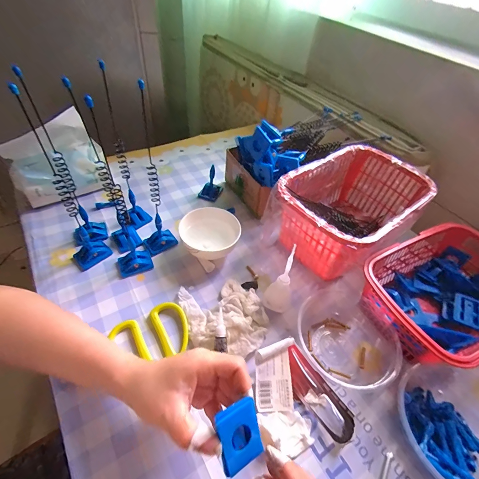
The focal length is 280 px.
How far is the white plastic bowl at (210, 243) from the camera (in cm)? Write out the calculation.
Endpoints: (184, 215), (223, 262)
True size ≈ 9.1 cm
Size in the image = √((223 - 184)² + (262 - 215)²) = 61 px
Depth = focal length × true size / size in the image = 280 × 9.1 / 61 = 41.8 cm
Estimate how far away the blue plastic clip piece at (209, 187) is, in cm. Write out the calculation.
Endpoints: (214, 165), (198, 198)
True size ≈ 6.7 cm
Size in the image = √((214 - 198)² + (198 - 165)²) = 37 px
Depth = focal length × true size / size in the image = 280 × 6.7 / 37 = 50.7 cm
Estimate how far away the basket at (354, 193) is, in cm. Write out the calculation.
Endpoints: (287, 250), (409, 164)
True size ≈ 23.3 cm
Size in the image = √((409 - 287)² + (250 - 164)²) = 149 px
Depth = focal length × true size / size in the image = 280 × 23.3 / 149 = 43.8 cm
